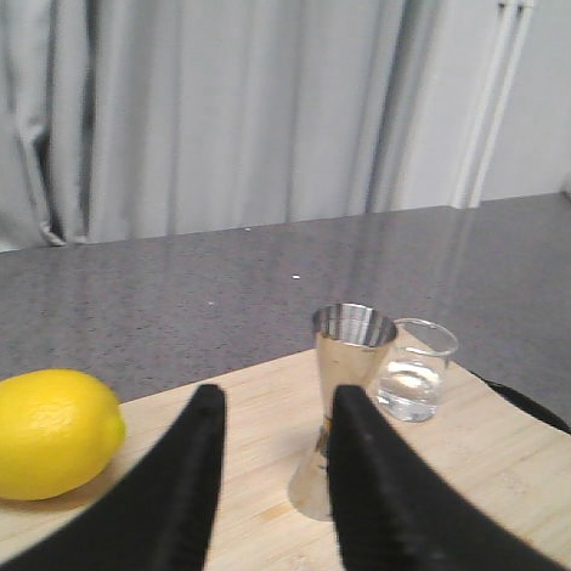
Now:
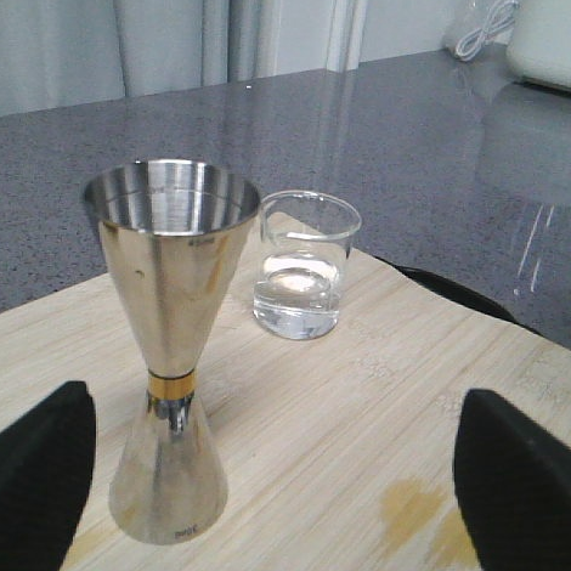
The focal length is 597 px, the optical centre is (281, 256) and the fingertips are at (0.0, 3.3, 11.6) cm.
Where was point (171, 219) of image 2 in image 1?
[349, 335]
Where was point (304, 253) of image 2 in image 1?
[416, 361]
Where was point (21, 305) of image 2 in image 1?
[229, 372]
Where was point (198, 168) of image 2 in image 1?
[367, 311]
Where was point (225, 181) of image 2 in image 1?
[381, 319]
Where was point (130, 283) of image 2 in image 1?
[327, 367]
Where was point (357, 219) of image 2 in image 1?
[456, 343]
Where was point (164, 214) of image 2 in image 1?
[346, 332]
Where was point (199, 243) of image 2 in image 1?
[366, 351]
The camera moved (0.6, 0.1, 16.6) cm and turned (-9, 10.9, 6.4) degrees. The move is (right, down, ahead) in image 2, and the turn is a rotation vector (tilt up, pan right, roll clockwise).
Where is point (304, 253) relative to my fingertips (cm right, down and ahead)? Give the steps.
Same point in image 1: (416, 361)
Lens distortion: small
Corrected for the turn = (416, 361) rotated by (9, -10.9, -6.4) degrees = (304, 256)
Parallax in y = 256 - 253 = 3 px, too small to triangulate
Depth by eye ≈ 28.8 cm
Right of the camera = (x - centre x) × depth / focal length = (304 - 281) × 28.8 / 597 = 1.1 cm
Down from the camera = (y - centre y) × depth / focal length = (253 - 256) × 28.8 / 597 = -0.1 cm
From the fingertips = (right, down, depth) - fingertips = (1.1, -0.1, 28.8) - (0.0, 3.3, 11.6) = (1.1, -3.4, 17.2) cm
Is that point where the fingertips would close? no
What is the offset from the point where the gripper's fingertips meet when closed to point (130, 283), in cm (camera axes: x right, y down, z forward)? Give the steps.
Same point in image 1: (327, 367)
Lens distortion: small
Corrected for the turn = (327, 367) rotated by (9, -10.9, -6.4) degrees = (220, 273)
Parallax in x = 220 - 130 = 90 px
Pixels from centre = 220 - 281 = -61 px
Depth = (focal length × move right - pixels from centre × move ahead) / parallax = (597 × 0.6 - (-61) × 16.6) / 90 = (358.2 - (-1012.6)) / 90 = 1370.8 / 90 = 15.2 cm
Right of the camera = (x - centre x) × depth / focal length = (130 - 281) × 15.2 / 597 = -3.8 cm
Down from the camera = (y - centre y) × depth / focal length = (283 - 256) × 15.2 / 597 = 0.7 cm
From the fingertips = (right, down, depth) - fingertips = (-3.8, 0.7, 15.2) - (0.0, 3.3, 11.6) = (-3.8, -2.6, 3.6) cm
Is that point where the fingertips would close? no
